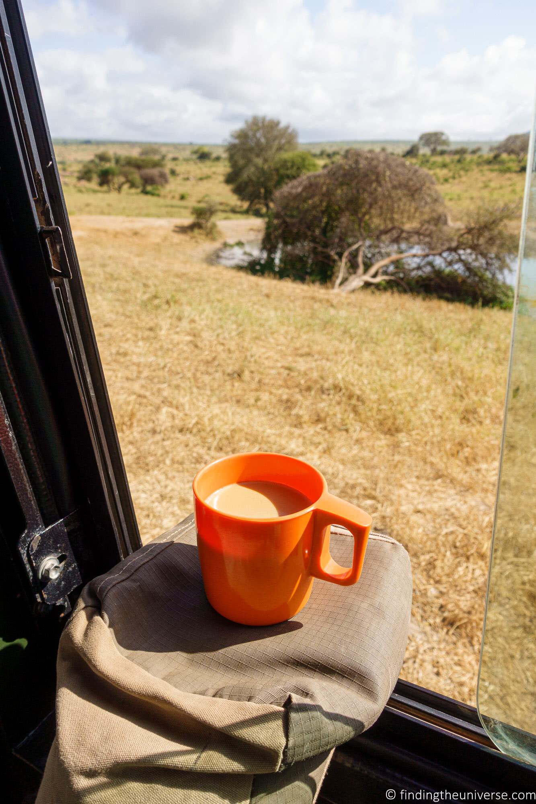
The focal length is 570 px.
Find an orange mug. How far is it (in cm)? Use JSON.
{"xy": [272, 542], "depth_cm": 34.3}
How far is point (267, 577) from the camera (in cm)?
34.6
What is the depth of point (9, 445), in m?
0.377
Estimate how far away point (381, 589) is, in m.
0.362
